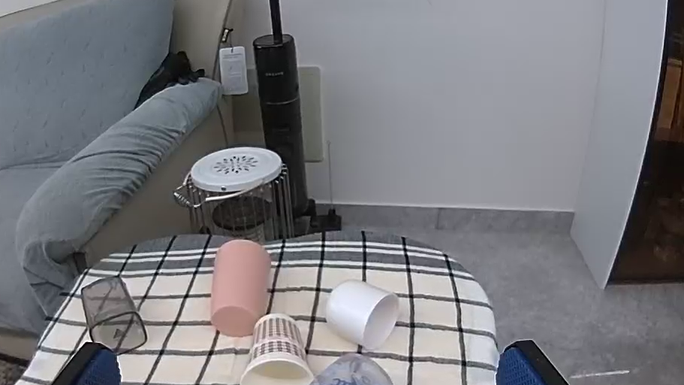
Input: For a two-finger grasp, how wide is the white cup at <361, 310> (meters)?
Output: 0.081 meters
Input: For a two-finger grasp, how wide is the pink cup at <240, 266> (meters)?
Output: 0.066 meters
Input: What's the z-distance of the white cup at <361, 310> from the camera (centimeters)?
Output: 48.2 centimeters
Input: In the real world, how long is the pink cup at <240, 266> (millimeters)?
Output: 120 millimeters
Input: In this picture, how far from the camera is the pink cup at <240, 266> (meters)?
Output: 0.550 meters
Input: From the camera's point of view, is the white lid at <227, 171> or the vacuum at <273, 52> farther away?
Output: the vacuum
